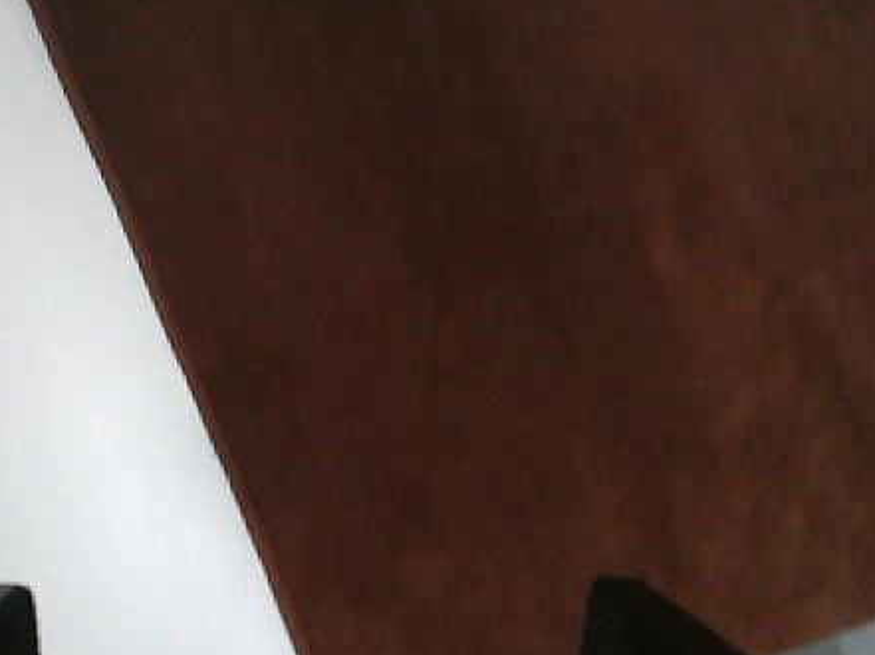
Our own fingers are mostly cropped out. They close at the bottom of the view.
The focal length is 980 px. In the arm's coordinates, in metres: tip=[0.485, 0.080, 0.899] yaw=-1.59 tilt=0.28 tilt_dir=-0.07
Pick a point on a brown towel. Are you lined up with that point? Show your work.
Brown towel: pixel (546, 264)
Where the gripper would land: (287, 456)
Gap right in the picture ≈ 0.074 m
Gap up in the picture ≈ 0.058 m
Picture right, in the arm's axes = (cos(yaw), sin(yaw)) = (cos(-1.59), sin(-1.59)) = (-0.019, -1.000)
Picture up, in the arm's axes = (-sin(yaw), cos(yaw)) = (1.000, -0.019)
Move = gap right × picture right + gap up × picture up = 0.074 × (-0.019, -1.000) + 0.058 × (1.000, -0.019) = (0.057, -0.075) m
Target = tip + move = (0.485, 0.080) + (0.057, -0.075) = (0.542, 0.005) m
Distance to move = √(0.057² + (-0.075)²) = 0.094 m
Lined up (within 0.02 m)? 0.094 ≥ 0.02, so no
